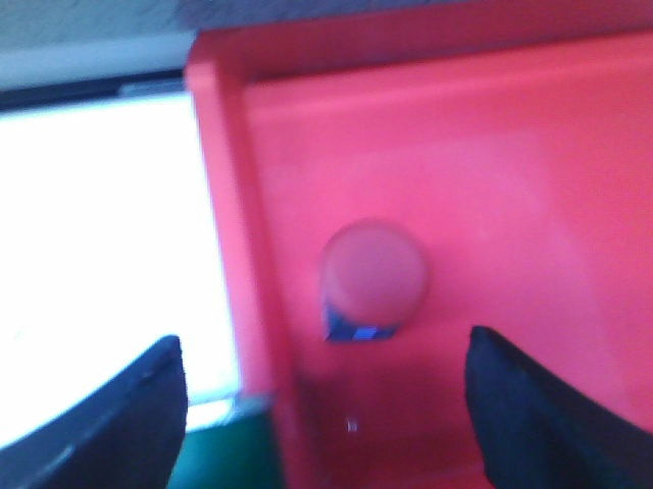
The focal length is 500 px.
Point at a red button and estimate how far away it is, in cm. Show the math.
Position in the image: (374, 276)
Opposite edges: (319, 283), (428, 278)
Apparent size = √((428 - 319)² + (283 - 278)²) = 109 px
Actual size ≈ 3.7 cm
Depth = focal length · actual size / apparent size = 500 · 3.7 / 109 = 17.0 cm
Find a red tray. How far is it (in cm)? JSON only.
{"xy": [230, 204], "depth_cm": 22.1}
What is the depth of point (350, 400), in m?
0.229
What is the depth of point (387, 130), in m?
0.271
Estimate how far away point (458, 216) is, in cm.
25.9
